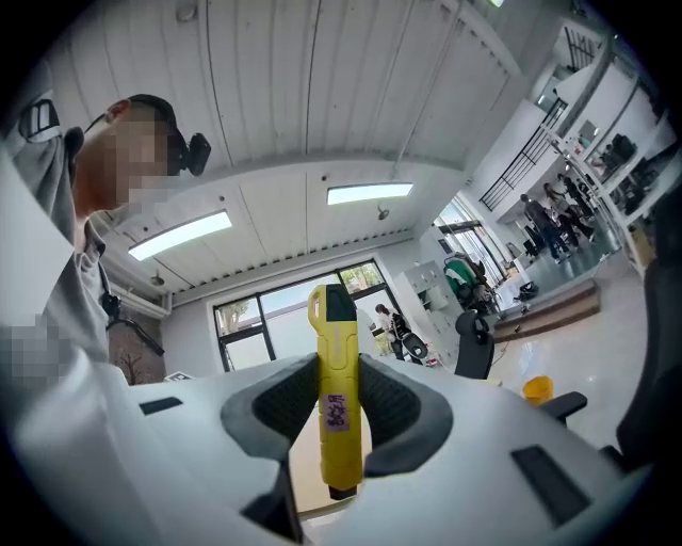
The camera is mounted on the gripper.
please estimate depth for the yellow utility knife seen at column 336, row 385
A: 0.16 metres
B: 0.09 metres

B: 0.09 metres

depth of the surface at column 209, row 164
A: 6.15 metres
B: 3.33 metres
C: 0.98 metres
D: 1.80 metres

C: 0.98 metres

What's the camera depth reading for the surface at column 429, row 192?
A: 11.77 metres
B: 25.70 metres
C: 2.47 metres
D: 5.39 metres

C: 2.47 metres

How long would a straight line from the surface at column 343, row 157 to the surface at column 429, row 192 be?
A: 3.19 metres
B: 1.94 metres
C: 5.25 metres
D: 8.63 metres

B: 1.94 metres

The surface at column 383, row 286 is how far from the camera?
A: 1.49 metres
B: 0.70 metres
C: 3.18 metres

C: 3.18 metres

